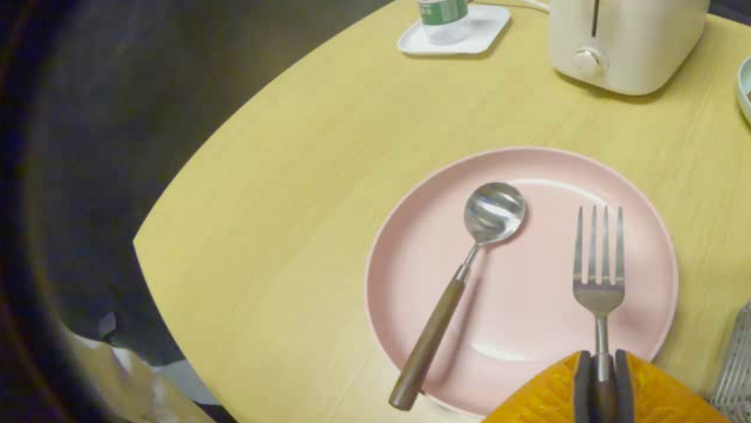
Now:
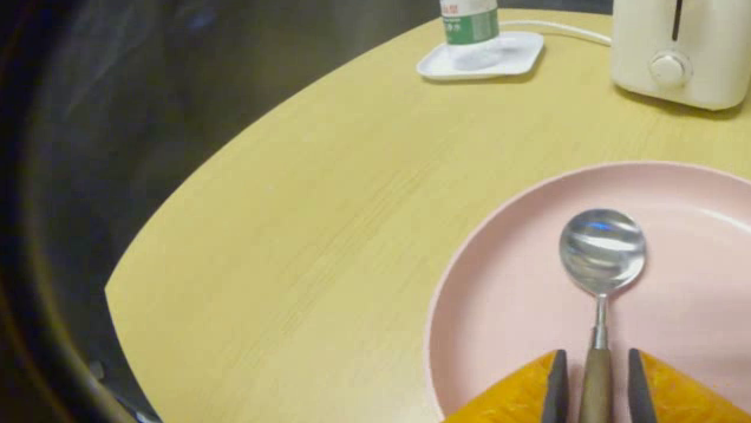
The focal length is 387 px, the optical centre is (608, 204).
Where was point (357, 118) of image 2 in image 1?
[346, 90]
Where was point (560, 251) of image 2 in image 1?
[464, 213]
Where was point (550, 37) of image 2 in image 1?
[518, 10]
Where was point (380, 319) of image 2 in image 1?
[348, 254]
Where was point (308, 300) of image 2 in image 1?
[302, 240]
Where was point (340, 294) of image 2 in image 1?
[324, 236]
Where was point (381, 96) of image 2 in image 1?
[367, 69]
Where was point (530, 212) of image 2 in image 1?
[449, 182]
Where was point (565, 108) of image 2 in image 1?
[506, 88]
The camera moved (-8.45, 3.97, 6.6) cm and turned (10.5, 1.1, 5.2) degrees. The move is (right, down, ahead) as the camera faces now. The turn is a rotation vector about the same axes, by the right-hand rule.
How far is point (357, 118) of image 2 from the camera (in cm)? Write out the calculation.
Match in image 1: (346, 90)
Lens distortion: too large to triangulate
Estimated depth ≈ 32.2 cm
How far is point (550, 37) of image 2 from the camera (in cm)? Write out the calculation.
Match in image 1: (518, 10)
Lens distortion: too large to triangulate
Estimated depth ≈ 47.0 cm
